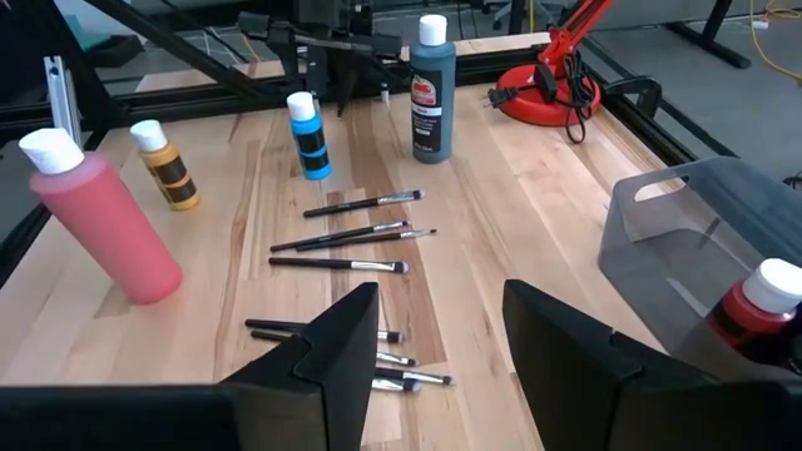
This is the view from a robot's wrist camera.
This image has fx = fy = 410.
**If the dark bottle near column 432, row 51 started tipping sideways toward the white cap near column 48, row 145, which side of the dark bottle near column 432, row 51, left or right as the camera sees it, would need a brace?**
left

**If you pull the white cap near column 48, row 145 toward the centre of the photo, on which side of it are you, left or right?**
right

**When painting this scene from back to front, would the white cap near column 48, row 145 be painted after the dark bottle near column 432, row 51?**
yes

